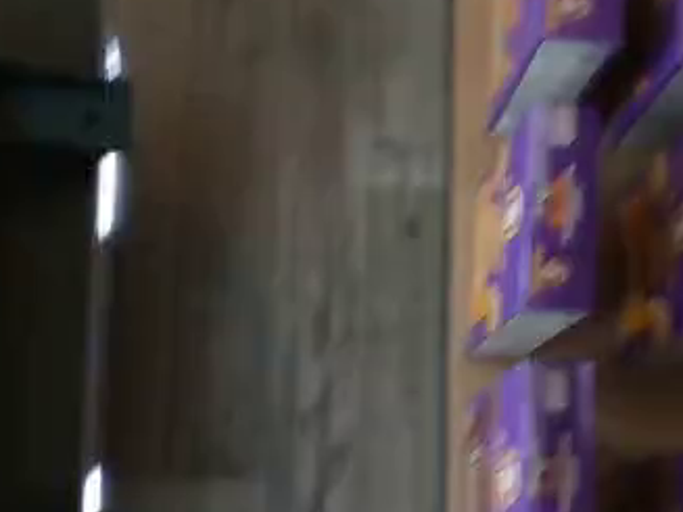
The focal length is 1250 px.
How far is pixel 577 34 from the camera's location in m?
0.825

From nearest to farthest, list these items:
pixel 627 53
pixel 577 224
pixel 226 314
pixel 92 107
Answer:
pixel 92 107
pixel 577 224
pixel 627 53
pixel 226 314

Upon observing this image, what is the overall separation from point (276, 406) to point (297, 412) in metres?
0.018

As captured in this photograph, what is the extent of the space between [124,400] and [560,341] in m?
0.353

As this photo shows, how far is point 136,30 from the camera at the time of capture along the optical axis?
1.099m

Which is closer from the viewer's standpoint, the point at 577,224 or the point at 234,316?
the point at 577,224

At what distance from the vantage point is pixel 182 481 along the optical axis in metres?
1.012

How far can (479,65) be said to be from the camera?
1037mm

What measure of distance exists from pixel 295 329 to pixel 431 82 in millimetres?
251

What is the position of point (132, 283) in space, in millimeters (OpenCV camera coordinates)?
(-172, 22, 1048)

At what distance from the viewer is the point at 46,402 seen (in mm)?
694

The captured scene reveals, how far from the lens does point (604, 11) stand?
83.0cm

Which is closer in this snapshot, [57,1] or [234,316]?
[57,1]

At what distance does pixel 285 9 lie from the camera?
111.4 cm

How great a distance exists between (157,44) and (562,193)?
445mm

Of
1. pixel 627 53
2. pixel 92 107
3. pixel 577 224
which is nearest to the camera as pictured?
pixel 92 107

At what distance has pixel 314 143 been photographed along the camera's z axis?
1.087m

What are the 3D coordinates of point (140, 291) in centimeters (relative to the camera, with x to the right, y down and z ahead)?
(-16.5, 2.9, 104.6)

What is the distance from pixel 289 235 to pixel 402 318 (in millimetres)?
119

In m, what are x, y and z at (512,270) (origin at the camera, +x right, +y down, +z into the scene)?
(0.113, 0.010, 0.827)

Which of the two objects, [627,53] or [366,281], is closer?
[627,53]

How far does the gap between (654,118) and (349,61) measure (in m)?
0.289

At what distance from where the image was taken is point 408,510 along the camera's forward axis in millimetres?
1021
